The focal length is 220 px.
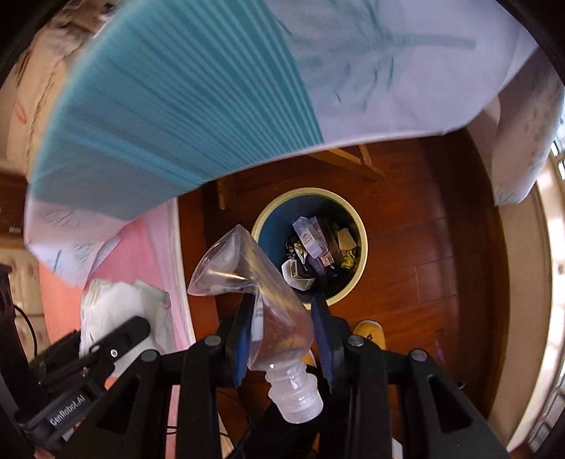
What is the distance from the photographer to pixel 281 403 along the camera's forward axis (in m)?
0.101

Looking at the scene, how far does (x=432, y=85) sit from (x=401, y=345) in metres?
0.678

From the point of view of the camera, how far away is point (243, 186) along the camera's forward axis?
730 mm

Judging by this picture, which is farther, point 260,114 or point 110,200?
point 110,200

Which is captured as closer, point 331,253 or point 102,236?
point 102,236

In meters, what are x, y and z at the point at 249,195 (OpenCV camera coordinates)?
(-0.114, -0.163, 0.718)

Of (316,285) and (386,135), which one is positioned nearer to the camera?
(386,135)

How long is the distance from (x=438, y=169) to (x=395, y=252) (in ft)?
1.023

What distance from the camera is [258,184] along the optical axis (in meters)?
0.711

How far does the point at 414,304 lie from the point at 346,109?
622 millimetres

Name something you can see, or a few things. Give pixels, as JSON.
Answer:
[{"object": "crushed clear plastic bottle", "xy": [264, 300]}]

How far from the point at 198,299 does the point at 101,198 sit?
0.478 meters

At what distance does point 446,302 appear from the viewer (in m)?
0.498

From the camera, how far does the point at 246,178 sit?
72.7 cm

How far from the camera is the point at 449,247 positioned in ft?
1.662

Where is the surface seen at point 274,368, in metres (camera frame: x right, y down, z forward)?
(-0.005, 0.070, 0.106)

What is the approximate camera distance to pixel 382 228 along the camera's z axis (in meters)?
0.581

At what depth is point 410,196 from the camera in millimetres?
556
